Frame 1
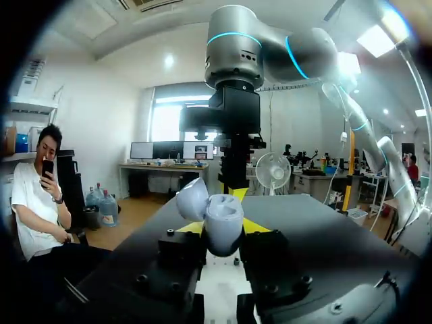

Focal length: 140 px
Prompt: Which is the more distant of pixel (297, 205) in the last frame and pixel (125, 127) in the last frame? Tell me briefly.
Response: Pixel (125, 127) in the last frame.

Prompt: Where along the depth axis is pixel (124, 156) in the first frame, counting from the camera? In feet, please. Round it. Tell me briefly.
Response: Maybe 8 feet.

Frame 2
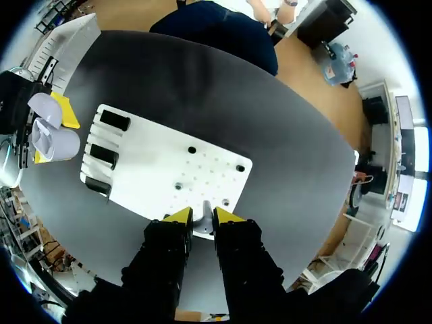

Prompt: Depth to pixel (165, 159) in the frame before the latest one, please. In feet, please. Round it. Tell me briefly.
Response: It's 8 feet away.

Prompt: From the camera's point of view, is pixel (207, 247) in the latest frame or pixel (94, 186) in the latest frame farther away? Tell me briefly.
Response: Looks like pixel (207, 247) in the latest frame.

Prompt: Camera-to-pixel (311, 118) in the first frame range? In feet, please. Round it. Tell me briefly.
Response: Around 8 feet.

